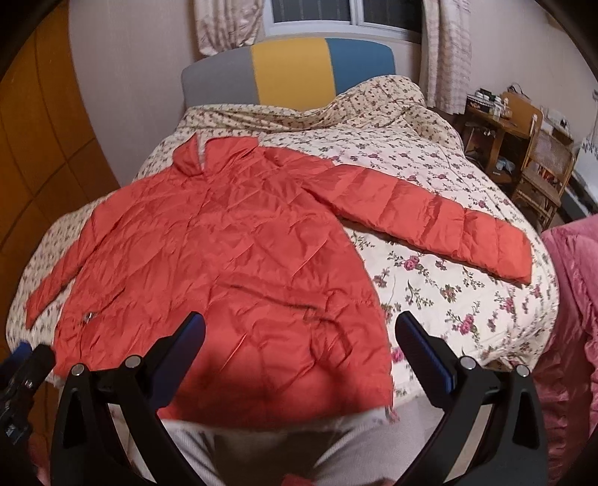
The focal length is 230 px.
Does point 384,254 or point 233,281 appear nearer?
point 233,281

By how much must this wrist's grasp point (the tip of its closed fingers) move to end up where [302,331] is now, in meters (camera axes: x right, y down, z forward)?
(0.003, 0.047, 0.101)

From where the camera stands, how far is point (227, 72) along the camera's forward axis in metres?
0.870

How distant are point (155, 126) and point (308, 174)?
4.990 feet

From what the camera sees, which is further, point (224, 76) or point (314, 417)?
point (224, 76)

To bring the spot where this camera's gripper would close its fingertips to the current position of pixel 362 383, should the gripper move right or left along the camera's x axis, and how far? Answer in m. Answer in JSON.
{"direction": "right", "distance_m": 0.057}

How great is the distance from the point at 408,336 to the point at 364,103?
1.259m

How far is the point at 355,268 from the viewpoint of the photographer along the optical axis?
0.956ft

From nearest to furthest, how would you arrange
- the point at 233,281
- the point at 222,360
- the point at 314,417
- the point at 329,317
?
the point at 314,417 → the point at 222,360 → the point at 329,317 → the point at 233,281

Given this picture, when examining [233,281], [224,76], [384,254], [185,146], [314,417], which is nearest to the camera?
[314,417]

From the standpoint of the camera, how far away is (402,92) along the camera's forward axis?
915 millimetres

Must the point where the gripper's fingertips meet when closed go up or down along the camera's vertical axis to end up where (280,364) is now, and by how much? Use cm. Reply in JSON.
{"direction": "down", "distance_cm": 7.1}

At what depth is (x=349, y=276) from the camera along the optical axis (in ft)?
0.932

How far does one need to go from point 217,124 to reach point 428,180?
100.9 centimetres

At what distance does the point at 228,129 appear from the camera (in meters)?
1.021

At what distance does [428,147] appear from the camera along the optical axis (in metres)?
0.610

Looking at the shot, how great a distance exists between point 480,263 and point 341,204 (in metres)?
0.257

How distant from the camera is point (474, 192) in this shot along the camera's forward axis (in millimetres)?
475

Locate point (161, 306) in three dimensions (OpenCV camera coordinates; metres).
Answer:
(-0.174, 0.071, 0.249)

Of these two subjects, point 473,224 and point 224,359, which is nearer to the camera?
point 224,359

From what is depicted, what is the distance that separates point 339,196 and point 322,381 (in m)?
0.307

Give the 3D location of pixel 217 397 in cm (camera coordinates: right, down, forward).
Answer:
(-7.6, 13.8, 17.4)

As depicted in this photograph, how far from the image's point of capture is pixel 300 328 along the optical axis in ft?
0.763

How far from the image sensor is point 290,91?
0.955 metres

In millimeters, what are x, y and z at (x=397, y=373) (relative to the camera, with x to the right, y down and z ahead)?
(110, 137, 213)

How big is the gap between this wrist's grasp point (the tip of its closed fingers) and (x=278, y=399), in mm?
107

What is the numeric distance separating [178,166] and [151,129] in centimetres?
128.1
